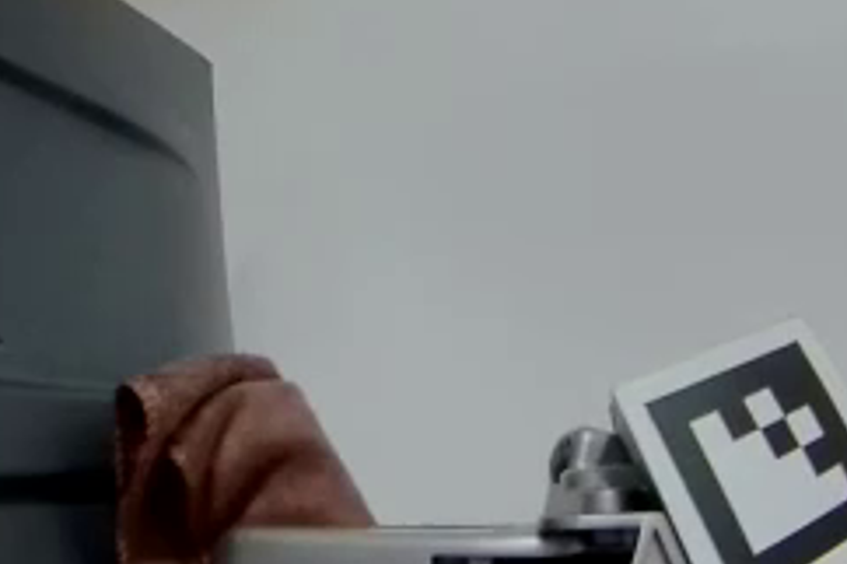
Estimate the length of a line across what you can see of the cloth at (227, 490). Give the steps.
Actual span: about 7.5 cm
Edges: (115, 528), (338, 454)
Span in the image = sqrt((338 - 115)^2 + (528 - 454)^2) = 235 px
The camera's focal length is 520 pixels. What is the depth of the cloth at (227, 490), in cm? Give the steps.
Distance = focal length * actual span / span in the image = 520 * 7.5 / 235 = 16.6 cm
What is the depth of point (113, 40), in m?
0.21
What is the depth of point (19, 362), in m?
0.13
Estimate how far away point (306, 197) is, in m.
0.43
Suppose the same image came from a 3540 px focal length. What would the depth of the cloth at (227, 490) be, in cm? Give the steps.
Distance = focal length * actual span / span in the image = 3540 * 7.5 / 235 = 113.0 cm
